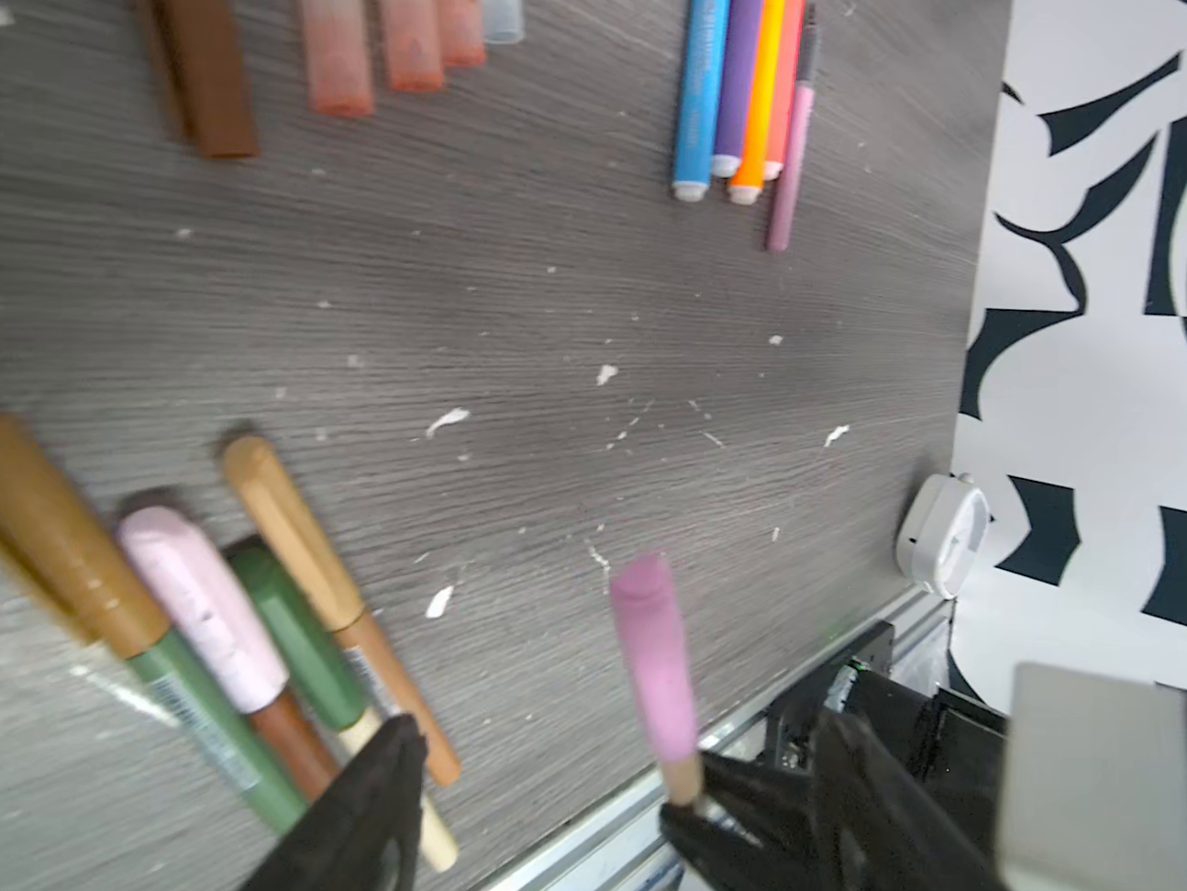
I'm curious how long the pink cap seen at (171, 554) is. Give it in m. 0.059
Please tell me the depth of the blue pen seen at (704, 61) as seen from the camera. Give it in m. 0.262
Tell me the distance from the viewpoint to the pink cap seen at (171, 554). Give it in m. 0.146
Identify the one closer to the camera: the frosted cap seen at (508, 4) or the brown cap seen at (6, 493). brown cap
